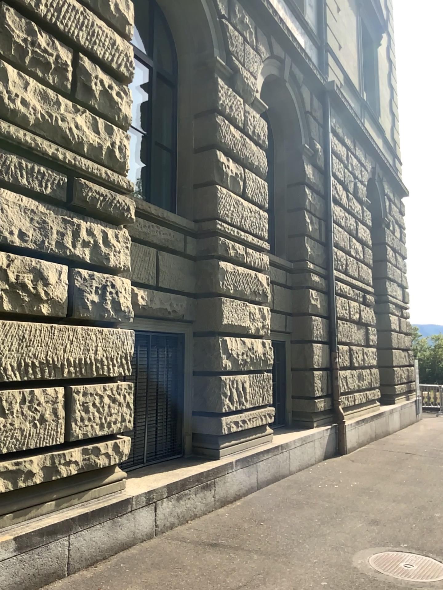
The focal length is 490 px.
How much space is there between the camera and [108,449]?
4422 millimetres

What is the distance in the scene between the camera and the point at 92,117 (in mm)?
4742

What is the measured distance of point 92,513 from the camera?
3.98 metres

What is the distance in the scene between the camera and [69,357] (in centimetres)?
409

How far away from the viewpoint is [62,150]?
14.2 feet

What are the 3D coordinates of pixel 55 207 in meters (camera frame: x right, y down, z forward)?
(-1.41, -0.69, 4.17)

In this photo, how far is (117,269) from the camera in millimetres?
4805

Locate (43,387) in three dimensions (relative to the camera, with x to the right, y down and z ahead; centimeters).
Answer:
(-139, 78, 385)

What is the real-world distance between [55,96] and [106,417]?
2.88 metres

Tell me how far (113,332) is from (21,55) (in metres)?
2.48

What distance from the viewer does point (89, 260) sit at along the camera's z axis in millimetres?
4453

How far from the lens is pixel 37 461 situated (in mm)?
3754

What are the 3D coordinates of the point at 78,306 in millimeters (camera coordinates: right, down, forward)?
(-1232, 155, 4242)

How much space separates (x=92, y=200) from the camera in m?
4.57
